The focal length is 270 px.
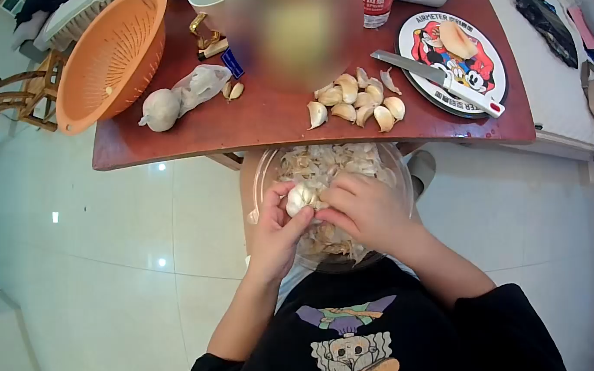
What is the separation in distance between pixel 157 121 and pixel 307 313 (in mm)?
319

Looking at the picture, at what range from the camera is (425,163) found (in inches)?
34.83

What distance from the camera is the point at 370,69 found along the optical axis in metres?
0.334

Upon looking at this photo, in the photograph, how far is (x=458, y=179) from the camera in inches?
36.28

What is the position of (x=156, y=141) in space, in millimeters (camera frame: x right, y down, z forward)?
(-215, -69, 361)

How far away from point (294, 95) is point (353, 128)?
9.2cm

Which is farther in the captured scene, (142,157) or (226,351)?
(142,157)

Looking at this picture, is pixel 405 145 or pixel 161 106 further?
pixel 405 145

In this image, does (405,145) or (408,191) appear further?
(405,145)

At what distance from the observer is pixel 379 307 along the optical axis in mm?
266

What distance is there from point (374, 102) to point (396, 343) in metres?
0.330

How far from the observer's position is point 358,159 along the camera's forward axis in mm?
396

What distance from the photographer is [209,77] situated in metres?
0.312

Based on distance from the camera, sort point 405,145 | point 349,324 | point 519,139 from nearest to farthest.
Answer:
point 349,324 < point 519,139 < point 405,145

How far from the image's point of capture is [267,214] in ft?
1.099

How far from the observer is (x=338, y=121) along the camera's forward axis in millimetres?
338

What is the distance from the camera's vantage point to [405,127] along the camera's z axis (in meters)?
0.327

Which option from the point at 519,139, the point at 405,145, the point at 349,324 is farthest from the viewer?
the point at 405,145

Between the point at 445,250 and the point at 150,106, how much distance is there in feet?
1.465

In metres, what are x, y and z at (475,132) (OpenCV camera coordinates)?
(0.258, -0.083, 0.319)

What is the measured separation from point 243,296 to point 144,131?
292 mm

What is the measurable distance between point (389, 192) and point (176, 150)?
296 millimetres

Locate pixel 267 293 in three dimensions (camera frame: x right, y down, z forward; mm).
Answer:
(-39, 139, 323)
